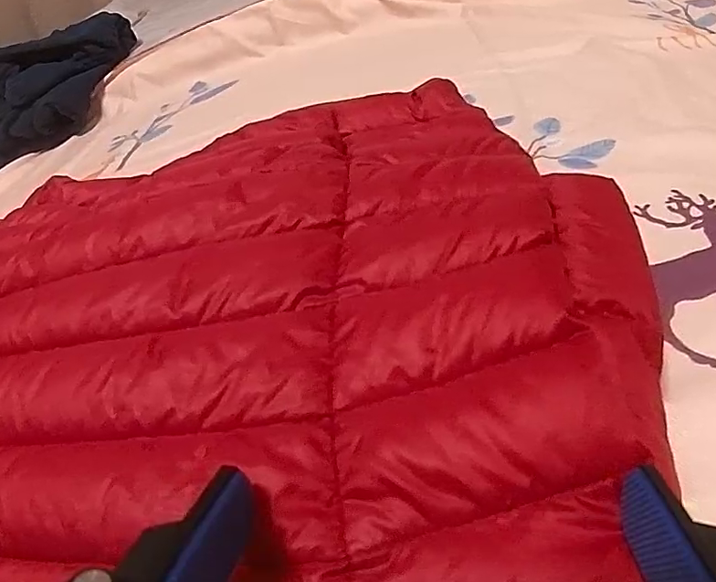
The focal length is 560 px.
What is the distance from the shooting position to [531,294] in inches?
5.44

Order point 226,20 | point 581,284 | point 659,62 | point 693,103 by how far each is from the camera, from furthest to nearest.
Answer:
point 226,20 → point 659,62 → point 693,103 → point 581,284

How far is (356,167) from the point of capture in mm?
206

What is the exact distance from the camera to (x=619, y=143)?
0.979 feet

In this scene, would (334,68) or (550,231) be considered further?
(334,68)

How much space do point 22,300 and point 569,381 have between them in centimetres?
18.8

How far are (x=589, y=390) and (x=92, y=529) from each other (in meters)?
0.126

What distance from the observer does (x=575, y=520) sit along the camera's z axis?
10.2 cm

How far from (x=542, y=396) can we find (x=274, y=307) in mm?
79

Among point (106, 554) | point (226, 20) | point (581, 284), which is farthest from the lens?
point (226, 20)

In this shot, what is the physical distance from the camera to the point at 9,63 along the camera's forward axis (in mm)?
748

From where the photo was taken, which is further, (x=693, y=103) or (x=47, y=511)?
(x=693, y=103)

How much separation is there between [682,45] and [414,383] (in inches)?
17.30

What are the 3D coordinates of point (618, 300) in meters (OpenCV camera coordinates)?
(0.073, 0.002, 0.146)

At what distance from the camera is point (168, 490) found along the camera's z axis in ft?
0.409

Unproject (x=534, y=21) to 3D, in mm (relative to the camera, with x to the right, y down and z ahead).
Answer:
(175, -285, 520)

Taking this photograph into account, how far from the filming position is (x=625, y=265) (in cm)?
16.0

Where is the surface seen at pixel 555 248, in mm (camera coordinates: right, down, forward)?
(56, -12, 153)

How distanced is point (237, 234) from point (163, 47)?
0.695 metres

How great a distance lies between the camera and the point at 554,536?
10.0cm

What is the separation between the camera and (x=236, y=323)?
15.7 centimetres

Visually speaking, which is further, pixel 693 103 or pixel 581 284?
pixel 693 103

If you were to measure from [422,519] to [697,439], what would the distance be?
100 millimetres
